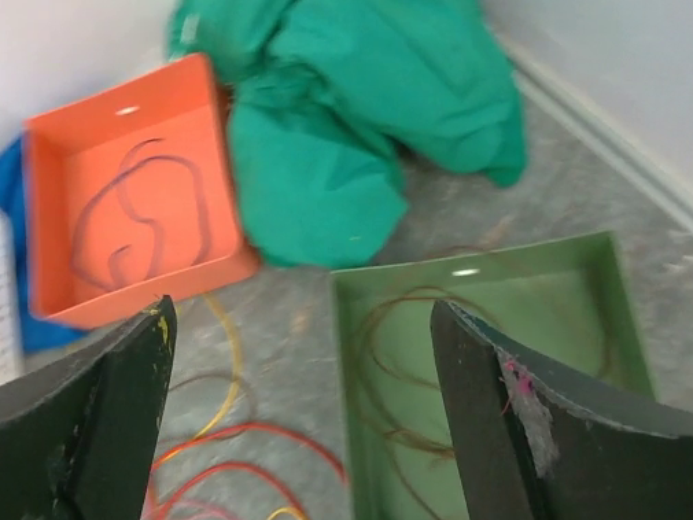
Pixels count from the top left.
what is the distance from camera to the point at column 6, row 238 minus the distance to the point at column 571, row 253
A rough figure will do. 5 in.
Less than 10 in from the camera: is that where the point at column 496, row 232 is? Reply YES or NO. NO.
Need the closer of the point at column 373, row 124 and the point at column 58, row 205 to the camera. The point at column 373, row 124.
